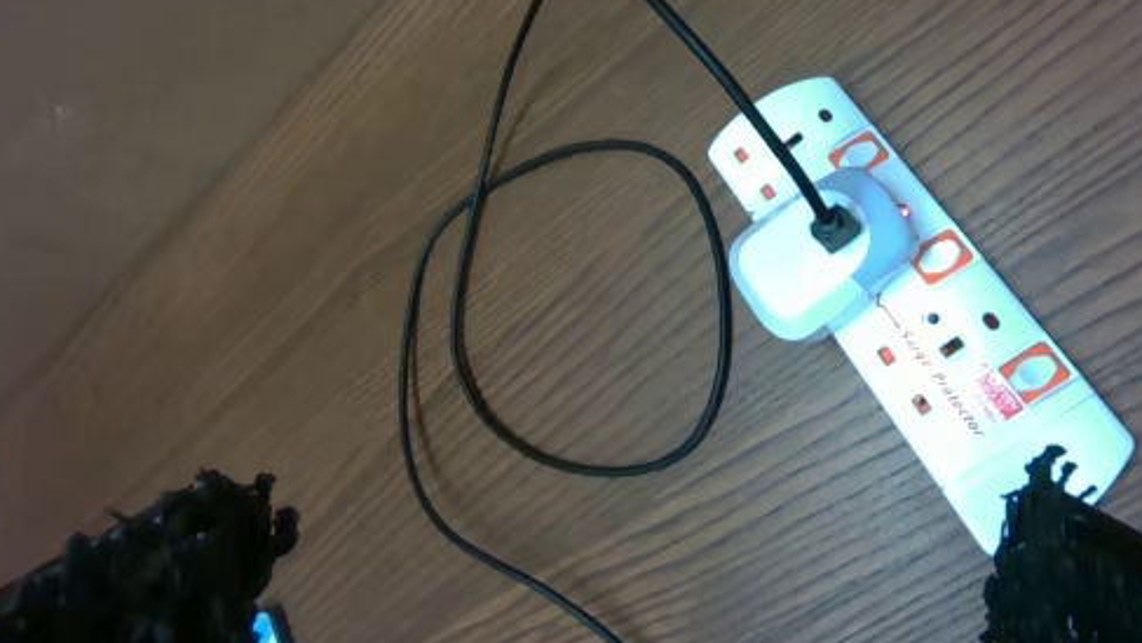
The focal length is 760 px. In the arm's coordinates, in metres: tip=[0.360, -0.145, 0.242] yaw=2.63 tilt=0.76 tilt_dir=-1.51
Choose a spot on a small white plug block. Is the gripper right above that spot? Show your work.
Small white plug block: at (789, 280)
Going straight down, the gripper lands at: (910, 431)
Error right in the picture ≈ -0.037 m
Error up in the picture ≈ 0.057 m
Picture right, in the arm's axes = (cos(yaw), sin(yaw)) = (cos(2.63), sin(2.63)) = (-0.872, 0.490)
Picture up, in the arm's axes = (-sin(yaw), cos(yaw)) = (-0.490, -0.872)
Move = error right × picture right + error up × picture up = -0.037 × (-0.872, 0.490) + 0.057 × (-0.490, -0.872) = (0.004, -0.068) m
New position = tip + move = (0.360, -0.145) + (0.004, -0.068) = (0.364, -0.213) m
Length of the move = √(0.004² + (-0.068)²) = 0.068 m
Lined up (within 0.02 m)? 0.068 ≥ 0.02, so no
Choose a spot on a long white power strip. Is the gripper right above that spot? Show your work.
Long white power strip: at (1000, 374)
Going straight down, the gripper lands at: (910, 431)
Error right in the picture ≈ 0.033 m
Error up in the picture ≈ 0.022 m
Picture right, in the arm's axes = (cos(yaw), sin(yaw)) = (cos(2.63), sin(2.63)) = (-0.872, 0.490)
Picture up, in the arm's axes = (-sin(yaw), cos(yaw)) = (-0.490, -0.872)
Move = error right × picture right + error up × picture up = 0.033 × (-0.872, 0.490) + 0.022 × (-0.490, -0.872) = (-0.040, -0.003) m
New position = tip + move = (0.360, -0.145) + (-0.040, -0.003) = (0.320, -0.148) m
Length of the move = √((-0.040)² + (-0.003)²) = 0.040 m
Lined up (within 0.02 m)? 0.040 ≥ 0.02, so no
